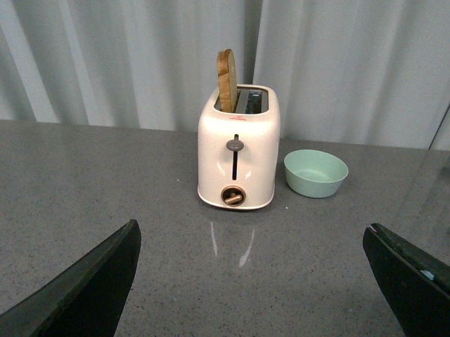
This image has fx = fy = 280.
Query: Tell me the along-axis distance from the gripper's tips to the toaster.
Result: 11.0 inches.
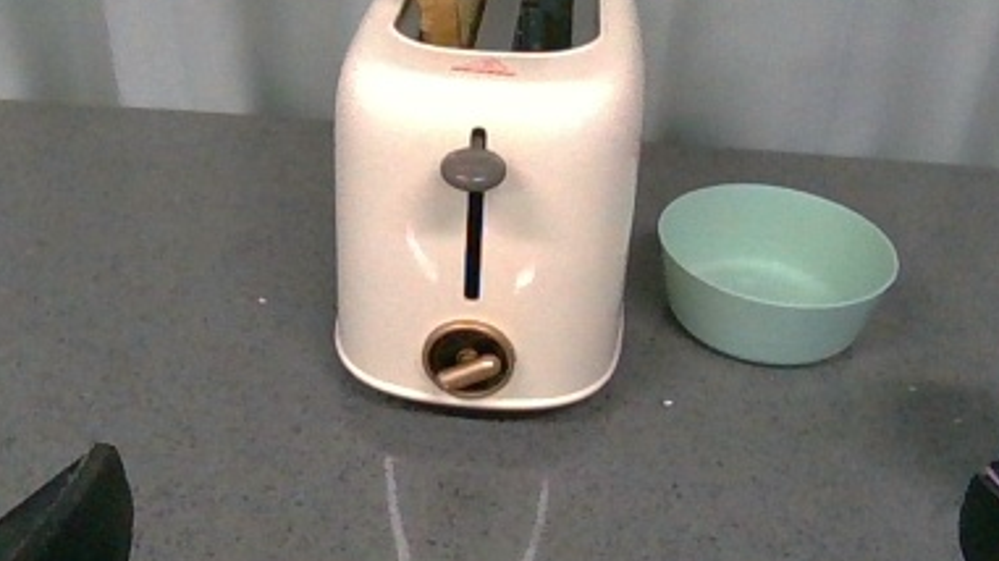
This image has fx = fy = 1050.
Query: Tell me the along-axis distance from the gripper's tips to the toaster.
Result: 11.0 inches.
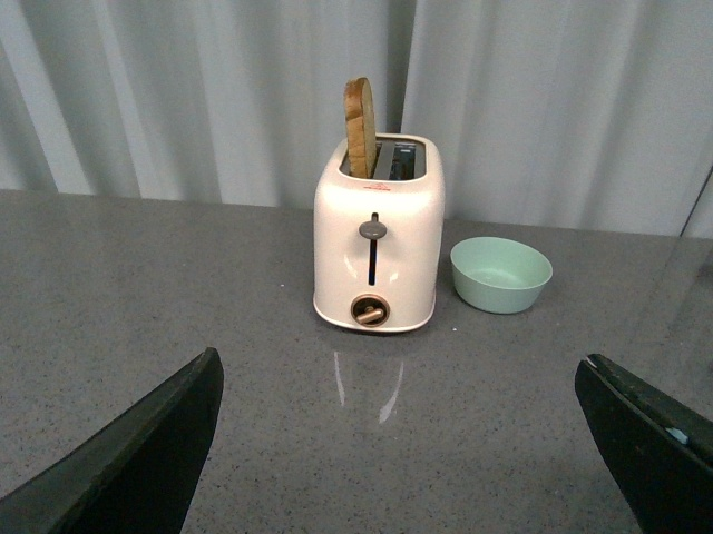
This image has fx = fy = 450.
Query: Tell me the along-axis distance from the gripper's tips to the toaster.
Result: 11.1 inches.
